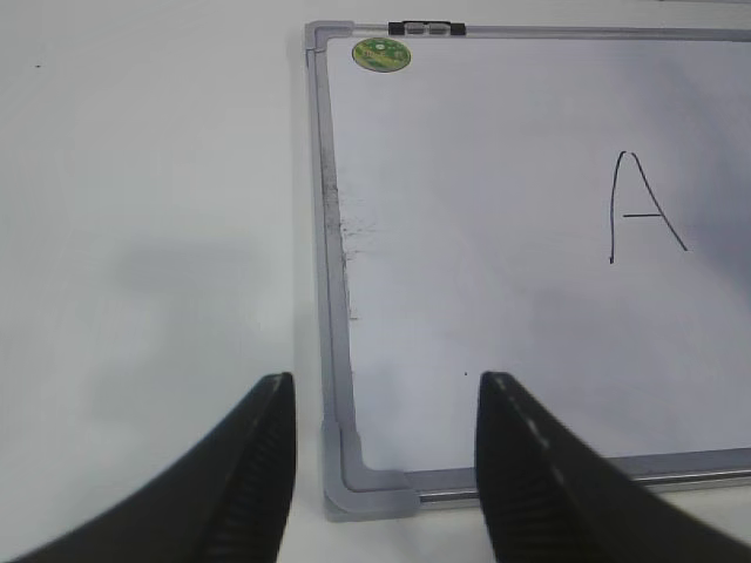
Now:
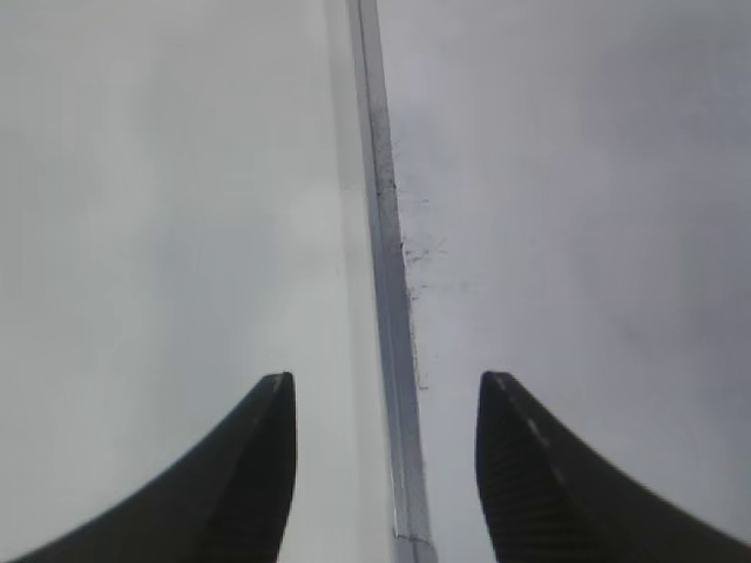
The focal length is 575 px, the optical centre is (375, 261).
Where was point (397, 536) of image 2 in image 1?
[326, 428]
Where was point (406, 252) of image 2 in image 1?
[344, 229]
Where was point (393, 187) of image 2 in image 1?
[335, 189]
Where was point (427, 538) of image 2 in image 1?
[352, 428]
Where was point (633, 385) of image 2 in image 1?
[520, 320]
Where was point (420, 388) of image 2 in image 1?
[351, 318]
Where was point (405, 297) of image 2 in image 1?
[341, 257]
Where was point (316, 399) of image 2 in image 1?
[262, 324]
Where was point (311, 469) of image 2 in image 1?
[252, 375]
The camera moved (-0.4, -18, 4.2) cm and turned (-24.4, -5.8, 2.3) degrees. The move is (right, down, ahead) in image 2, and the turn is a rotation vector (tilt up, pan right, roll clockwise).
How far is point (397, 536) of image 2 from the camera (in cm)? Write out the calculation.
Match in image 1: (326, 428)
Lens distortion: small
Corrected for the turn = (326, 428) rotated by (24.4, 5.8, -2.3) degrees = (387, 178)
Shift in y = 178 − 536 = -358 px
Pixels from centre = 178 − 261 = -83 px
Depth = (focal length × move down − pixels from centre × move ahead) / shift = (575 × (-18) − (-83) × 4.2) / (-358) = (-10350 − (-348.6)) / (-358) = -10001.4 / (-358) = 27.9 cm
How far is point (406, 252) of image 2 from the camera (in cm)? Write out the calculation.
Match in image 1: (344, 229)
Lens distortion: small
Corrected for the turn = (344, 229) rotated by (24.4, 5.8, -2.3) degrees = (396, -39)
Shift in y = -39 − 252 = -291 px
Pixels from centre = -39 − 261 = -300 px
Depth = (focal length × move down − pixels from centre × move ahead) / shift = (575 × (-18) − (-300) × 4.2) / (-291) = (-10350 − (-1260)) / (-291) = -9090 / (-291) = 31.2 cm
